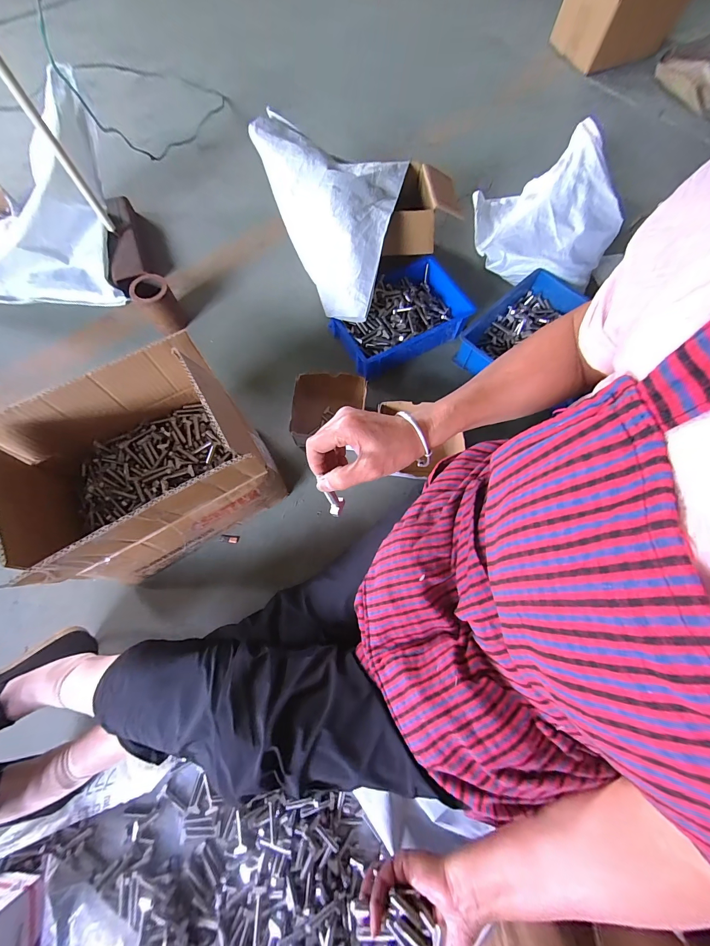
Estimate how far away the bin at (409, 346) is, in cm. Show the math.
Edges: (347, 353), (457, 284)
Real size ≈ 31.1 cm
Size in pixels = √((457 − 347)² + (353 − 284)²) = 130 px
Focal length ≈ 330 px
Depth = focal length × real size ÷ size in pixels = 330 × 31.1 ÷ 130 = 78.9 cm
